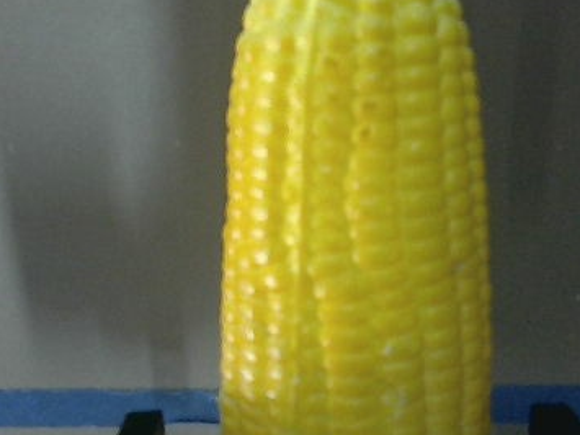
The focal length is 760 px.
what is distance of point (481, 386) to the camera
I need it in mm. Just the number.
131

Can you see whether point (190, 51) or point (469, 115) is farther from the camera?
point (190, 51)

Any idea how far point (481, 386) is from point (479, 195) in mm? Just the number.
33

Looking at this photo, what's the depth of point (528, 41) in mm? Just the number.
150

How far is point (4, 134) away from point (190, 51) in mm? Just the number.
43

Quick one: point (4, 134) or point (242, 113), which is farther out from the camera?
point (4, 134)

